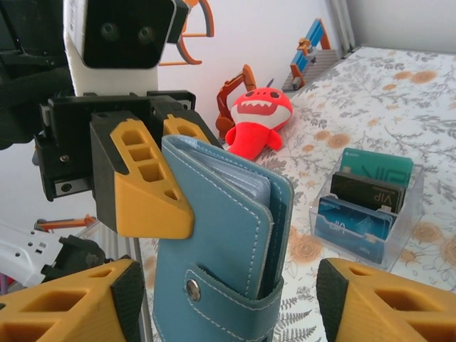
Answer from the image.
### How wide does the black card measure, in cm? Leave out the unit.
3.4

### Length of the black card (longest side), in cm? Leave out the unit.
8.7

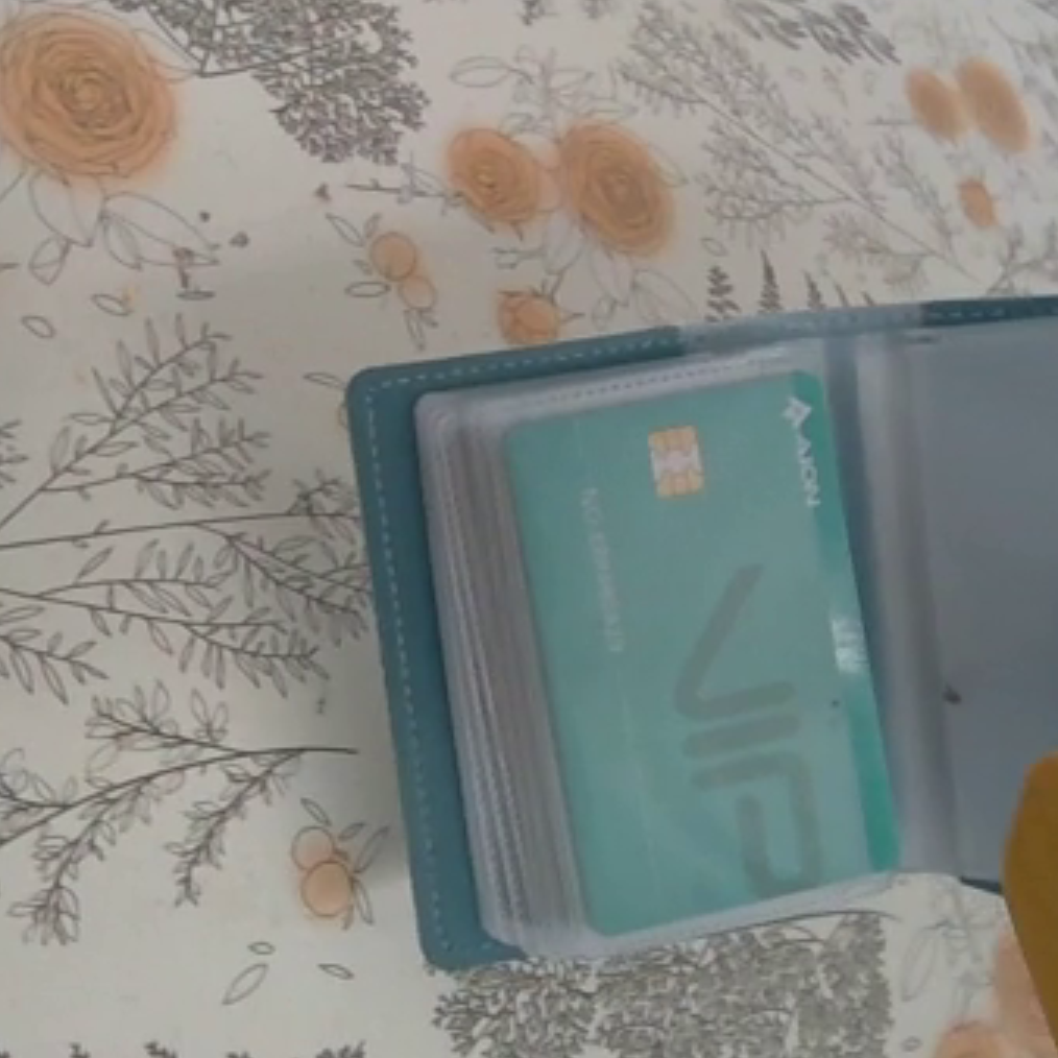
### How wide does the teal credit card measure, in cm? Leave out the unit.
5.3

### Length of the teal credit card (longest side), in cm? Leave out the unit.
8.4

